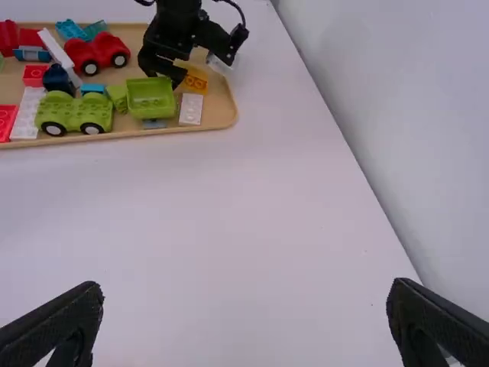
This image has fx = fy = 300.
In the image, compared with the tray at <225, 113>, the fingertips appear lower.
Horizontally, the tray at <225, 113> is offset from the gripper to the left.
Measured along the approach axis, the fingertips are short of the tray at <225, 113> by 42.6cm.
